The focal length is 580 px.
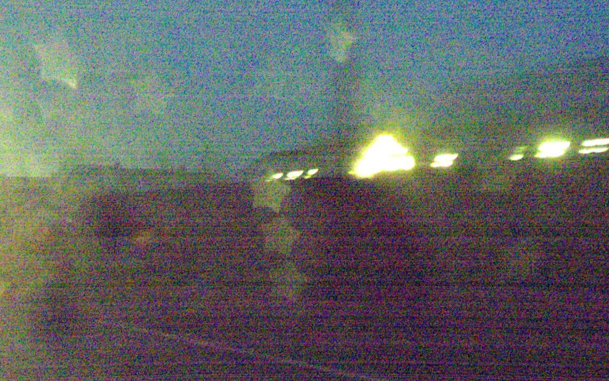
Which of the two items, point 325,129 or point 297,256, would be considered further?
point 325,129

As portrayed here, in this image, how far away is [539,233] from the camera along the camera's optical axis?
6556 mm

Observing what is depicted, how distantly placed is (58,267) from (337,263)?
7.24 m

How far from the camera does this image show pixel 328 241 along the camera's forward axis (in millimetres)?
8749

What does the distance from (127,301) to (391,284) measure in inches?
236

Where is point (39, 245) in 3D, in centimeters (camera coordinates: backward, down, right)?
(-1591, 146, -723)

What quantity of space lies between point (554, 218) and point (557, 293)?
4.06 feet

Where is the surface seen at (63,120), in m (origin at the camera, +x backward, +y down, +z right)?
(-3.41, -0.39, -1.40)

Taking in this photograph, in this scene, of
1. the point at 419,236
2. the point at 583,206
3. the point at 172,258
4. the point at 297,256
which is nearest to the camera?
the point at 583,206

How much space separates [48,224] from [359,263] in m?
10.5

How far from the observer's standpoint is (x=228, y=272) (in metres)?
8.62

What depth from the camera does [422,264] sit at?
25.0 ft

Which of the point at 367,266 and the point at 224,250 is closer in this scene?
the point at 367,266

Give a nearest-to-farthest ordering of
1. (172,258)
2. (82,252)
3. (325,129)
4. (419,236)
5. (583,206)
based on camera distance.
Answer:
1. (583,206)
2. (419,236)
3. (172,258)
4. (82,252)
5. (325,129)

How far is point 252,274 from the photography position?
8259 mm

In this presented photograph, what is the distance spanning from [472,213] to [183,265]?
20.5ft

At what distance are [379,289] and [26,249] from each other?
13.0 m

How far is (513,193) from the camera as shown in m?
6.77

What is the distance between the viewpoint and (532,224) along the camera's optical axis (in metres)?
6.61

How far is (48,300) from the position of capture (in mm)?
12396

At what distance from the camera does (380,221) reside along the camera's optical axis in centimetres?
809

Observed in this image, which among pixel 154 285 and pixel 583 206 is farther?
pixel 154 285

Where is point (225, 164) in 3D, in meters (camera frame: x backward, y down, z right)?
(-62.34, -2.65, -8.47)
